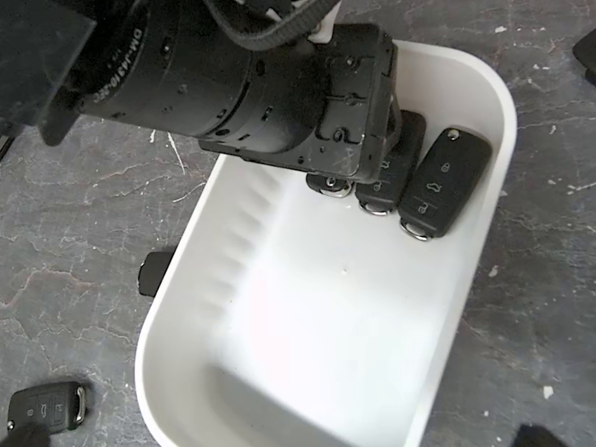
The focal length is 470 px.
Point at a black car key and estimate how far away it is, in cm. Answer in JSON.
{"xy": [450, 169], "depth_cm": 28.6}
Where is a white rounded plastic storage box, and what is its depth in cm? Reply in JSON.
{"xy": [295, 339], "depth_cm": 30.5}
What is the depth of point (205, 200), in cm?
29.8
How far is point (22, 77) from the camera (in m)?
0.117
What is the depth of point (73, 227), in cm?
43.7
